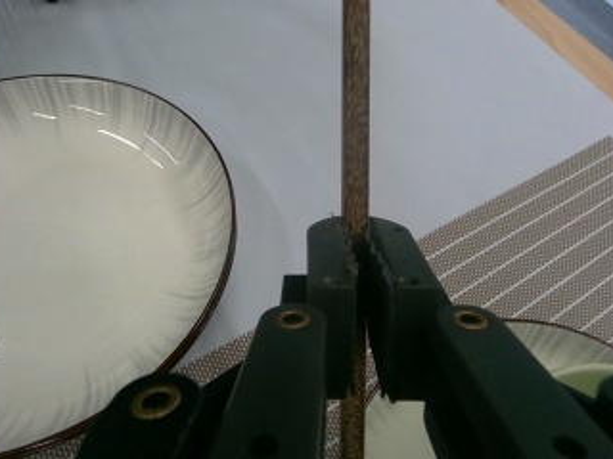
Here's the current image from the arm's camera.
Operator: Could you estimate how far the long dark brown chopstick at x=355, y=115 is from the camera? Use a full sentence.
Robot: The camera sees the long dark brown chopstick at x=355, y=115 at a depth of 8.6 cm.
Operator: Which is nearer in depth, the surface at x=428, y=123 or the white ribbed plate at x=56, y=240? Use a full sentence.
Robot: Comparing how far the surface at x=428, y=123 and the white ribbed plate at x=56, y=240 are from the camera, the nearer is the white ribbed plate at x=56, y=240.
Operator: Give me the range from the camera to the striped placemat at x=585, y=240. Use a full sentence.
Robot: Measured from the camera, the striped placemat at x=585, y=240 is 25.1 cm away.
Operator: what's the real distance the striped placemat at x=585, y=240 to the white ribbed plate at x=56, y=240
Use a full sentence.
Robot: The vector from the striped placemat at x=585, y=240 to the white ribbed plate at x=56, y=240 has a length of 30.0 cm.
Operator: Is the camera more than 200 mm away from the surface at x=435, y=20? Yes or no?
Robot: yes
